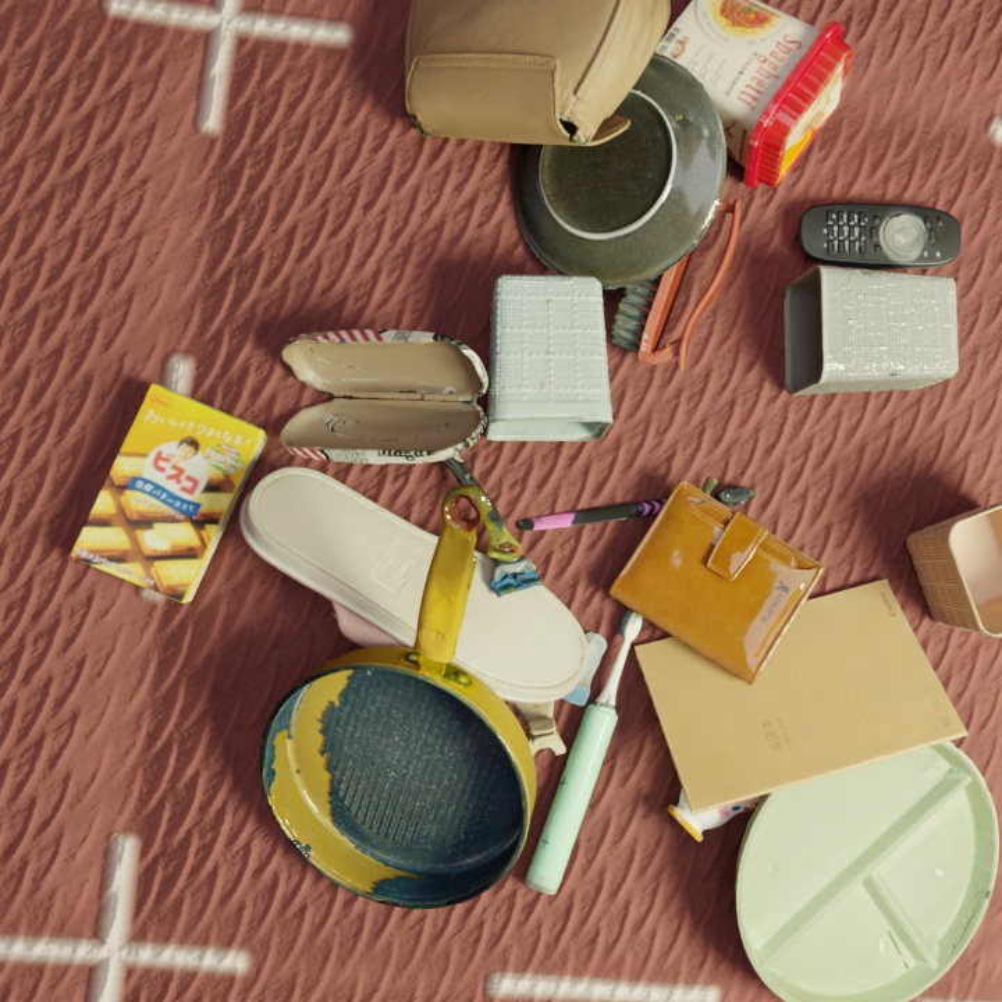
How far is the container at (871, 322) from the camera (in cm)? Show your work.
Opposite edges: (784, 330), (958, 330)
Real size ≈ 13.6 cm
Apparent size = 958 - 784 = 174 px
Focal length ≈ 1280 px
Distance = focal length · real size / apparent size = 1280 · 13.6 / 174 = 100.0 cm
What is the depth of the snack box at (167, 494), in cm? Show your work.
Opposite edges: (210, 407), (128, 582)
Real size ≈ 14.2 cm
Apparent size = √((210 - 128)² + (582 - 407)²) = 193 px
Distance = focal length · real size / apparent size = 1280 · 14.2 / 193 = 94.2 cm
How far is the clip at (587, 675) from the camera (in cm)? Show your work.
Opposite edges: (598, 634), (574, 705)
Real size ≈ 5.8 cm
Apparent size = √((598 - 574)² + (705 - 634)²) = 75 px
Distance = focal length · real size / apparent size = 1280 · 5.8 / 75 = 99.0 cm
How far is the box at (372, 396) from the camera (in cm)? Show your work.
Opposite edges: (281, 429), (485, 427)
Real size ≈ 14.6 cm
Apparent size = √((485 - 281)² + (429 - 427)²) = 204 px
Distance = focal length · real size / apparent size = 1280 · 14.6 / 204 = 91.6 cm
